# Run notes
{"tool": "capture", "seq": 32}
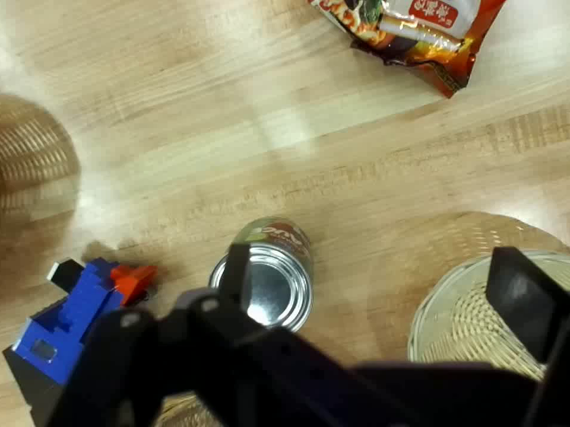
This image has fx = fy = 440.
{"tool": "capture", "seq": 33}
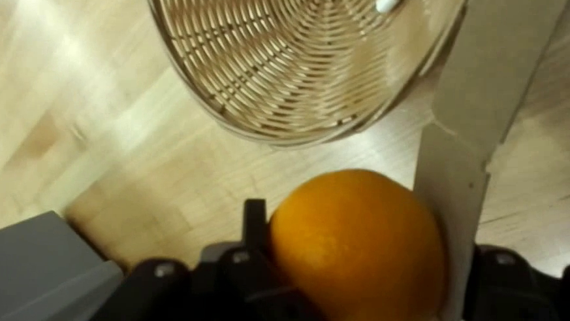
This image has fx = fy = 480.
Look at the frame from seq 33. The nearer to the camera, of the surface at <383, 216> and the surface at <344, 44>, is the surface at <383, 216>.
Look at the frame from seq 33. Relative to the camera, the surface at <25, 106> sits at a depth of forty-four centimetres.
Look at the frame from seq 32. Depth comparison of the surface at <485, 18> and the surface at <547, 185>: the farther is the surface at <547, 185>.
